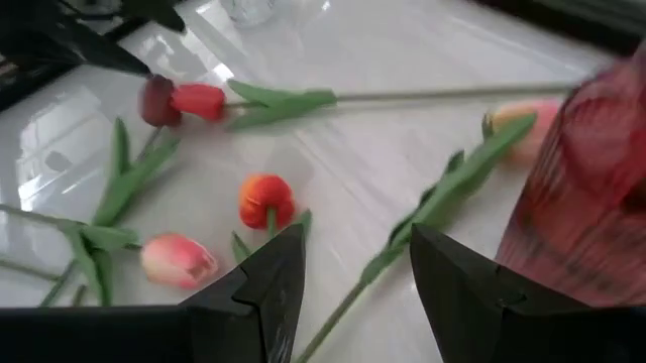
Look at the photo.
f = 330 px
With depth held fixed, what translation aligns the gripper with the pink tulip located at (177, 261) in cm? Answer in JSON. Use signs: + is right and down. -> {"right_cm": -9.8, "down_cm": 5.3}
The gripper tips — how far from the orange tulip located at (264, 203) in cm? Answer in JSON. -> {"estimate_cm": 10.2}
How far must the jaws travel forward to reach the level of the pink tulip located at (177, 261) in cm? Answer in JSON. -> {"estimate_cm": 6.4}
